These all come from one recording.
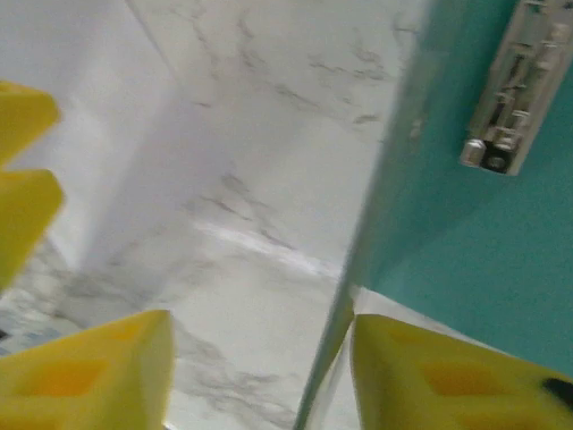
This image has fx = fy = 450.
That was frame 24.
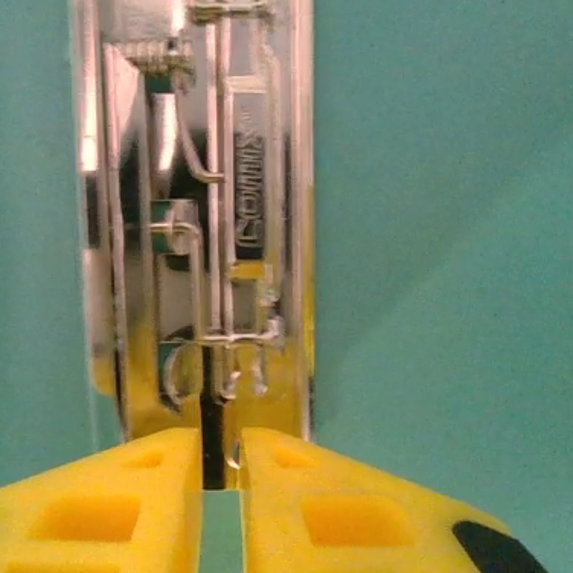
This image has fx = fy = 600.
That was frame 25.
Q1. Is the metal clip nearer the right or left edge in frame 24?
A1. right

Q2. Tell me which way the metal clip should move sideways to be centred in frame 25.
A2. right

